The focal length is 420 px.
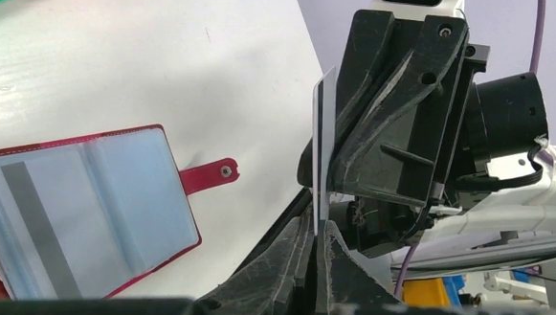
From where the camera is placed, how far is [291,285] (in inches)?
3.31

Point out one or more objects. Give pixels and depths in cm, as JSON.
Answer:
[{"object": "dark red card holder", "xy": [61, 214], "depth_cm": 25.5}]

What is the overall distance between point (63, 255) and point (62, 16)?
16.0cm

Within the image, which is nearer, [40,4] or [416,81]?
[416,81]

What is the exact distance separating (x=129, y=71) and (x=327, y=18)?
1.518ft

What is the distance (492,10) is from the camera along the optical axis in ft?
2.026

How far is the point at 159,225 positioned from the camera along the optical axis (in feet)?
1.031

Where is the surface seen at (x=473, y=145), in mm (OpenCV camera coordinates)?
(141, -9, 286)

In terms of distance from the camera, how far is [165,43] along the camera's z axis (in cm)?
38.7

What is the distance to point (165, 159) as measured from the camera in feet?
1.097

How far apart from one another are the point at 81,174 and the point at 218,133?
0.535 ft

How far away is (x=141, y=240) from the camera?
29.7 centimetres

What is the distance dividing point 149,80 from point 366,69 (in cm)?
21.2

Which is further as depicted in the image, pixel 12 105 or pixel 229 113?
pixel 229 113

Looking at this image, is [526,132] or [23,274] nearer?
[23,274]

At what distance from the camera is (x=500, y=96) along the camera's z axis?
0.272 metres

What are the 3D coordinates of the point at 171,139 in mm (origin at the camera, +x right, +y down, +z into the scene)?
(-87, -15, 361)

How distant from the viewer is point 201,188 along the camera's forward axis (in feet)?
1.195
